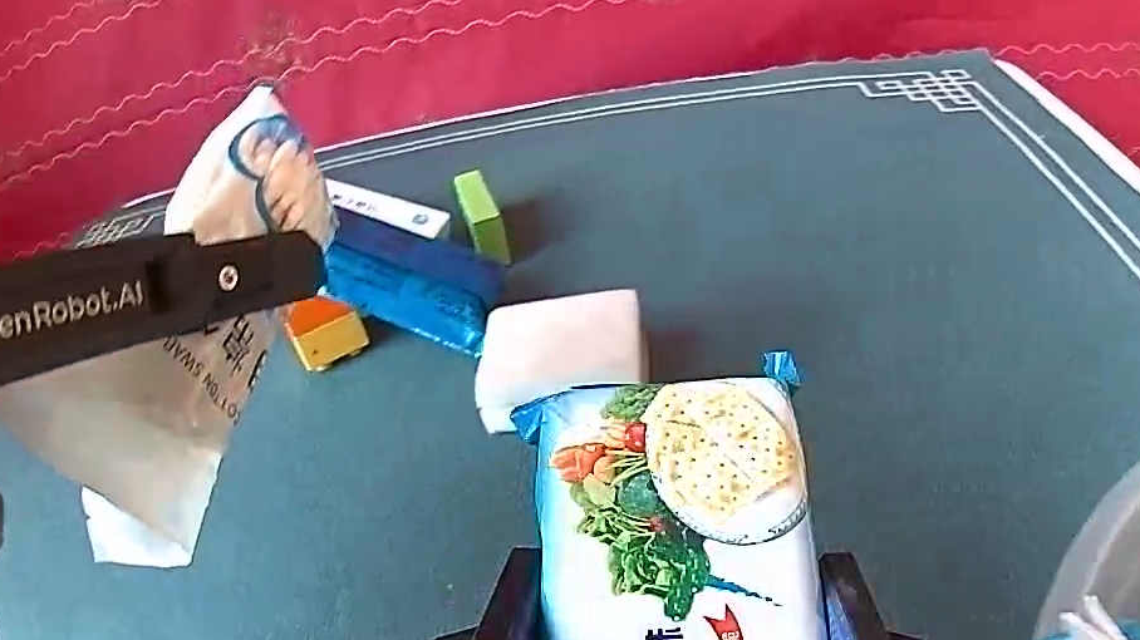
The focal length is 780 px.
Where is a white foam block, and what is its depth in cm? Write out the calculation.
Position in the image: (539, 348)
Opposite edges: (476, 373), (644, 345)
Apparent size = √((644 − 476)² + (373 − 345)²) = 170 px
Real size ≈ 6.3 cm
Distance from the camera = focal length × real size ÷ apparent size = 780 × 6.3 ÷ 170 = 28.9 cm
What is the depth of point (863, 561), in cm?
22.2
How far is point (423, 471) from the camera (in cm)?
27.4
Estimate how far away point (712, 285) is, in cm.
34.2
